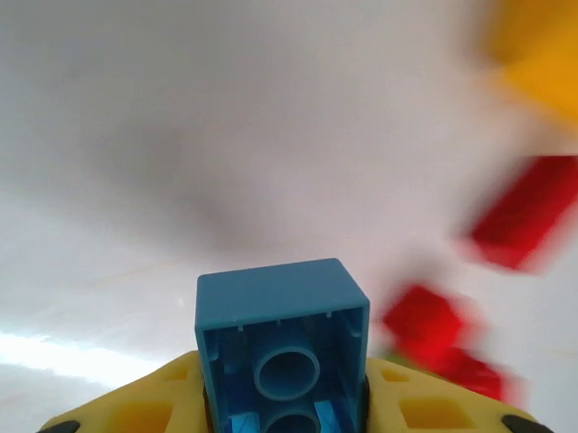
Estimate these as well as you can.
If I want the fingers aimed exactly at the blue lego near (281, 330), how do I shift them without going forward? Answer in a sentence.
To point right at the blue lego, I need to shift 2mm to the left and 21mm up.
Distance of the blue lego from the lens? Answer in a sentence.
The photo places the blue lego at a depth of 78mm.
